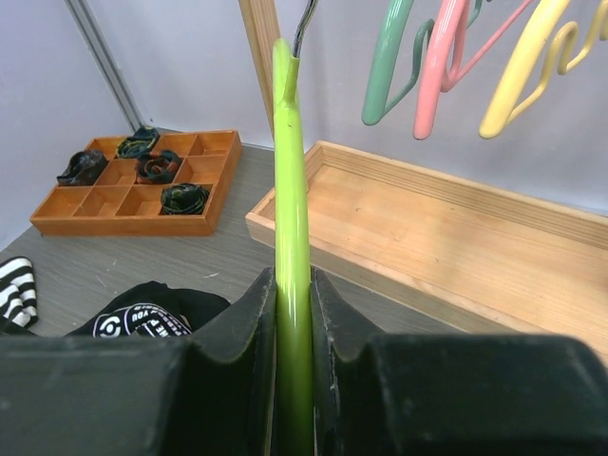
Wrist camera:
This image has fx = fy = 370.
Q1. farther from camera: point (442, 64) than the green bar near (290, 170)?
A1. yes

Q2. What's the distance to point (220, 205) from the camera position (cm)?
A2. 69.9cm

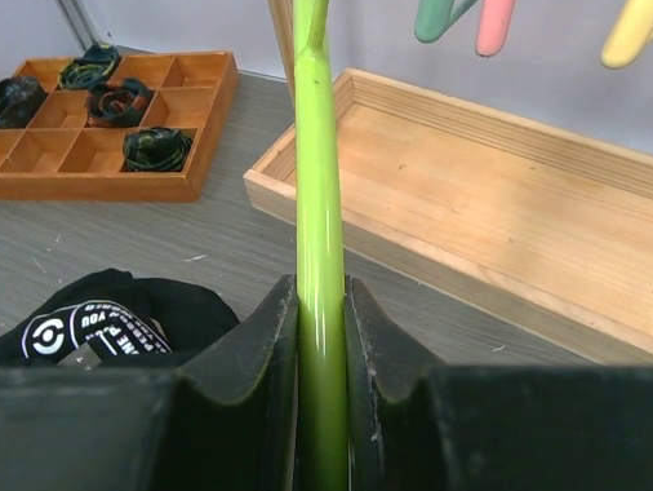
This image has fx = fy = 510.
Q3. farther from camera: point (590, 353) than point (56, 76)?
A3. no

Q4. What's the distance to point (412, 116) from the camera position (cm)?
A4. 67.3cm

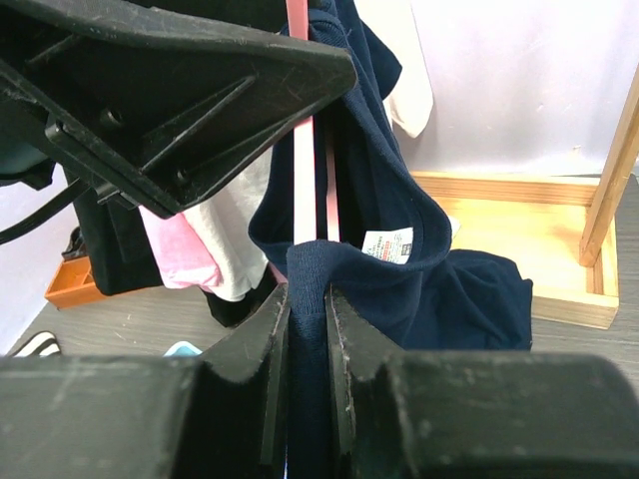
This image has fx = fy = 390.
Q5. farther from camera: the navy t-shirt near (399, 290) than point (338, 345)?
A5. yes

Q6. What's the distance to point (546, 208) from the camera position (cm)?
A6. 64.2cm

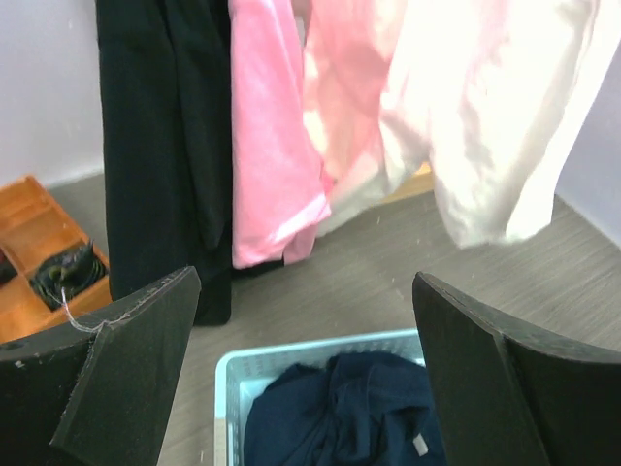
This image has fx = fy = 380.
Q7. farther from camera: point (92, 114) than point (429, 281)?
A7. yes

Q8. What's the distance to point (33, 441) from the camera position (cm)?
A8. 6.4cm

